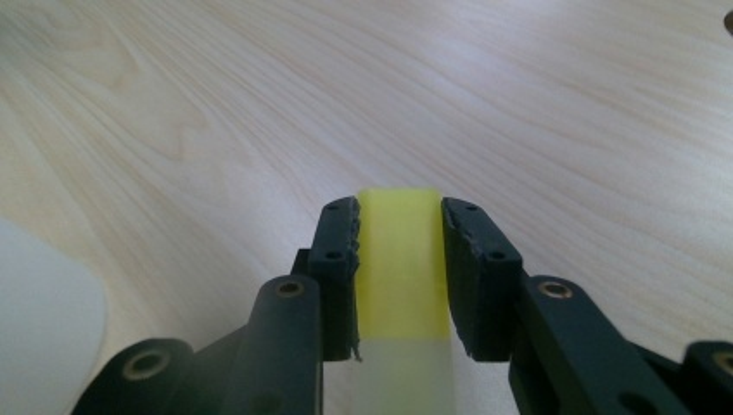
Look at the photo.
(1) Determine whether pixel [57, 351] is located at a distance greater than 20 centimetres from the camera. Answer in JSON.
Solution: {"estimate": false}
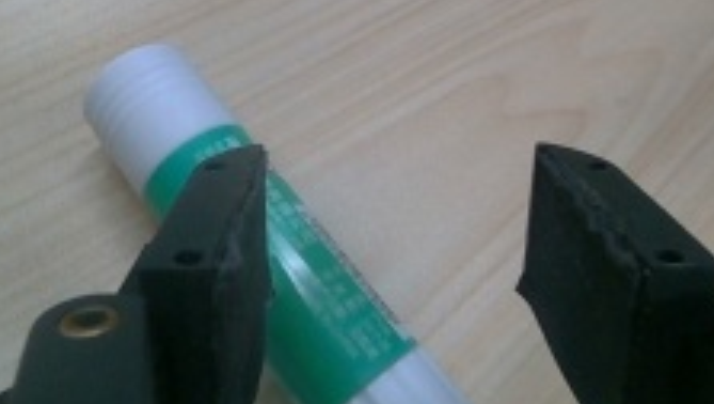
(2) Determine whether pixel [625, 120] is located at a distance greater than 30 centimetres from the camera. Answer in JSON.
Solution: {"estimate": false}
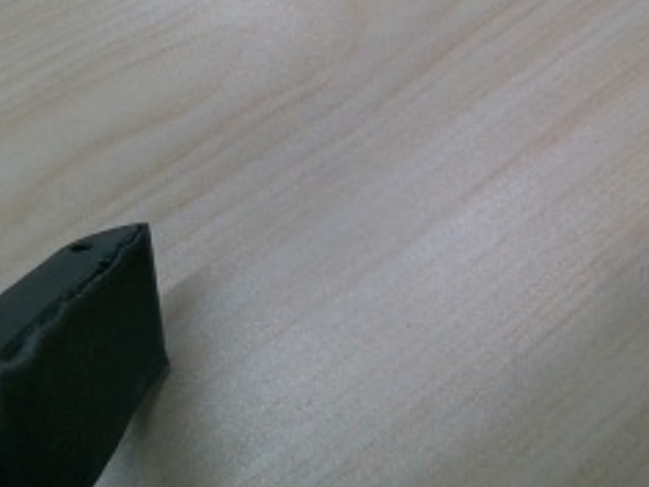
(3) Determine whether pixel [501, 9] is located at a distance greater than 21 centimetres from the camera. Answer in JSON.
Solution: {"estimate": false}
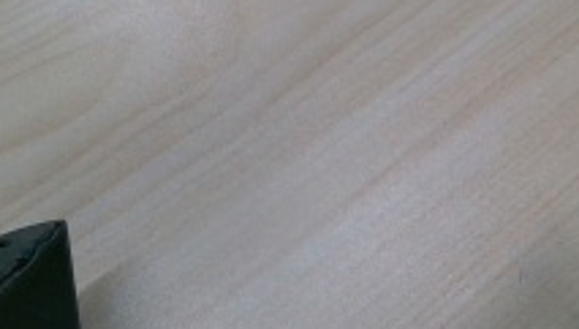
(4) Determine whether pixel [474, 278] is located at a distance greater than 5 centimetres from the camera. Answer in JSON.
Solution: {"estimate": true}
